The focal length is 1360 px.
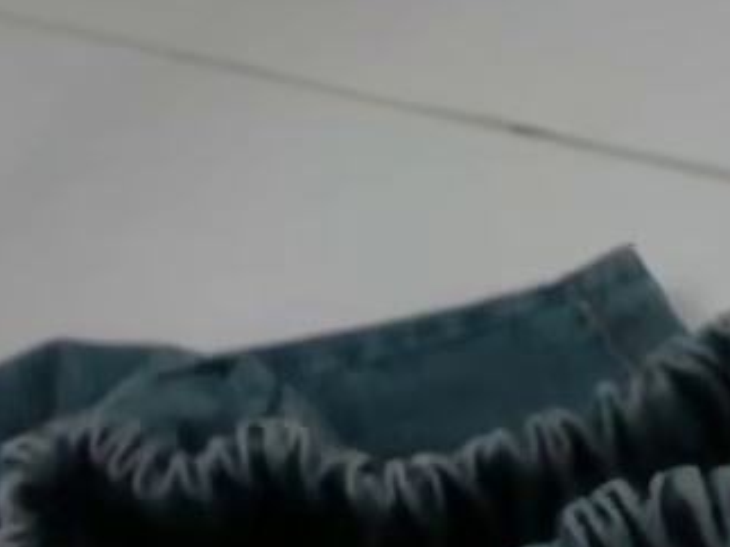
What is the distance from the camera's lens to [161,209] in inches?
17.35

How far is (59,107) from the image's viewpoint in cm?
49.5

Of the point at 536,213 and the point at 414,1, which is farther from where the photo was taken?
the point at 414,1

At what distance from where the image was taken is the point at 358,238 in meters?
0.42

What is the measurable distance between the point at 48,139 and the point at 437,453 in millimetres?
215

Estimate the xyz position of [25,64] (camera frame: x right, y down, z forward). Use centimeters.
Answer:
(-13.0, -8.0, 52.2)

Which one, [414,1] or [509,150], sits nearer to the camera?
[509,150]

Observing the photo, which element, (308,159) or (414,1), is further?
(414,1)

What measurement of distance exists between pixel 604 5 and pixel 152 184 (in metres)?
0.18

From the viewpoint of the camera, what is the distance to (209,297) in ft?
1.33

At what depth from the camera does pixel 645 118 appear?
0.45 m

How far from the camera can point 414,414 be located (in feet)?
1.13

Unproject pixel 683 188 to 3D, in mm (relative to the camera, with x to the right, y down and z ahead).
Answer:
(98, -26, 419)

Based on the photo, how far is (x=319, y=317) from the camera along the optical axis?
0.39 m

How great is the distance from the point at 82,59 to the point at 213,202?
0.378ft

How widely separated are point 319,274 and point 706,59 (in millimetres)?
165

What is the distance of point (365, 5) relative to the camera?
0.53 meters
